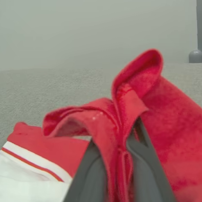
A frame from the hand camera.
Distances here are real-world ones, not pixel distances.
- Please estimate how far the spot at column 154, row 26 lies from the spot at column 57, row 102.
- Approx. 393 millimetres
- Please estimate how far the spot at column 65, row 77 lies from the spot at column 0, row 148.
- Approx. 180 millimetres
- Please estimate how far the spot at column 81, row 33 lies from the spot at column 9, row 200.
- Approx. 613 millimetres
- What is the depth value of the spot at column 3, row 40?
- Approx. 921 millimetres
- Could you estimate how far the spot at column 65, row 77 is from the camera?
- Approx. 413 millimetres
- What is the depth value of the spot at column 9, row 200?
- Approx. 186 millimetres
